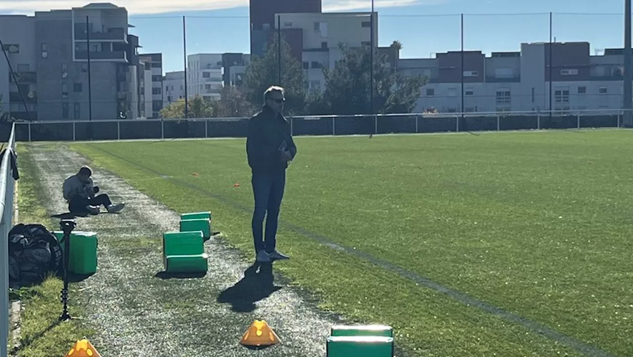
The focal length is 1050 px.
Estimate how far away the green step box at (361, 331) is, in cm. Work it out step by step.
Endpoints: (330, 330), (392, 331)
True span ≈ 39.7 cm
Apparent span = √((392 - 330)² + (331 - 330)²) = 62 px
Depth = focal length × true span / apparent span = 1050 × 39.7 / 62 = 672.3 cm
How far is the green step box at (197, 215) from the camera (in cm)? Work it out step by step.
Endpoints: (180, 215), (211, 215)
True span ≈ 39.4 cm
Apparent span = 211 - 180 = 31 px
Depth = focal length × true span / apparent span = 1050 × 39.4 / 31 = 1334.5 cm
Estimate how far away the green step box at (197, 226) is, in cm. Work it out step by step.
Endpoints: (179, 229), (211, 229)
True span ≈ 39.1 cm
Apparent span = 211 - 179 = 32 px
Depth = focal length × true span / apparent span = 1050 × 39.1 / 32 = 1283.0 cm
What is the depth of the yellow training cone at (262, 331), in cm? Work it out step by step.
Endpoints: (239, 341), (280, 341)
True span ≈ 28.7 cm
Apparent span = 280 - 239 = 41 px
Depth = focal length × true span / apparent span = 1050 × 28.7 / 41 = 735.0 cm
